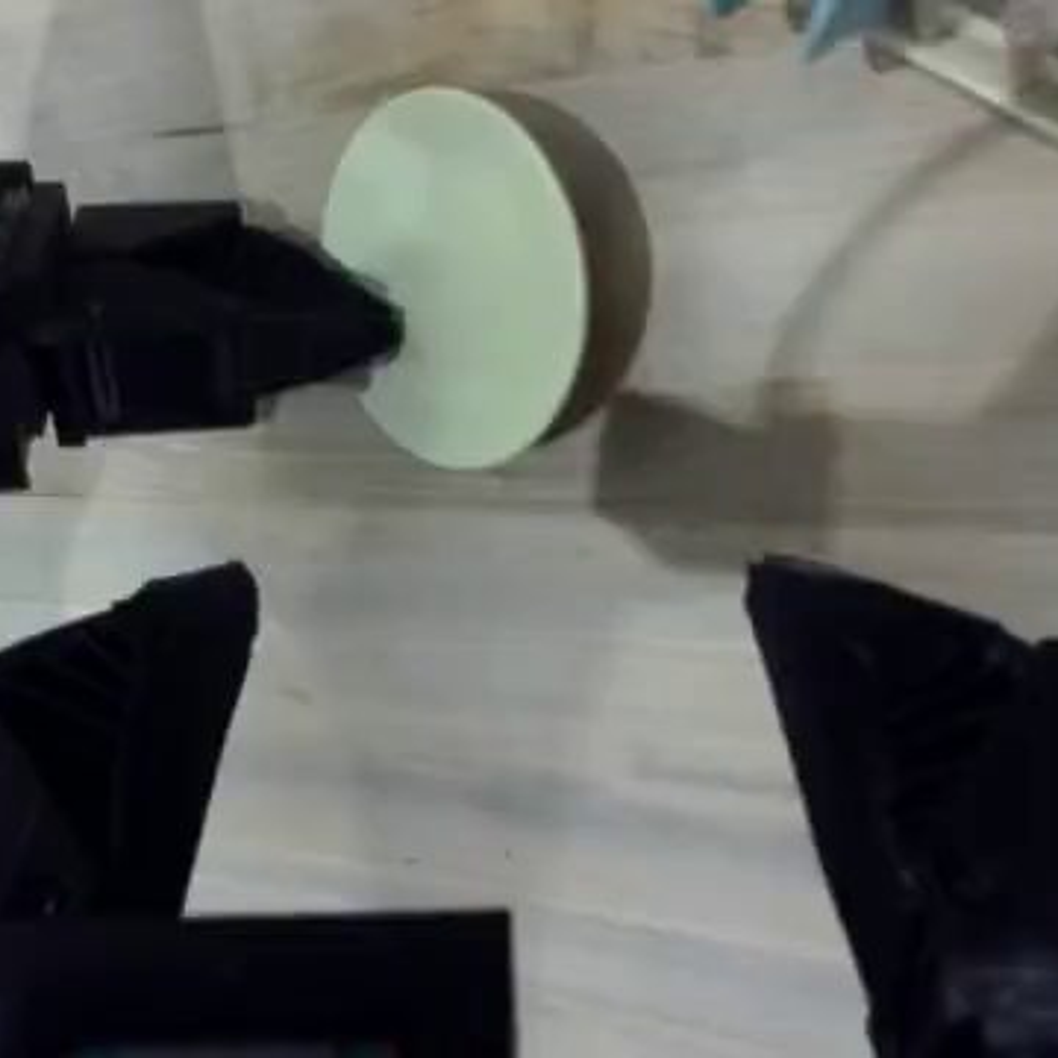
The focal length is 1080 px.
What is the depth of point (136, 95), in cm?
39.0
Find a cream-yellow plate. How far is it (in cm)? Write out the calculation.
Location: (454, 224)
Opposite edges: (414, 92), (508, 459)
Size in the image = sqrt((508 - 414)^2 + (459 - 92)^2) = 379 px
Actual size ≈ 11.7 cm
Depth = focal length * actual size / size in the image = 1080 * 11.7 / 379 = 33.3 cm
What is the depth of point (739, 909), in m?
0.36
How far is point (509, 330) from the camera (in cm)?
33.2
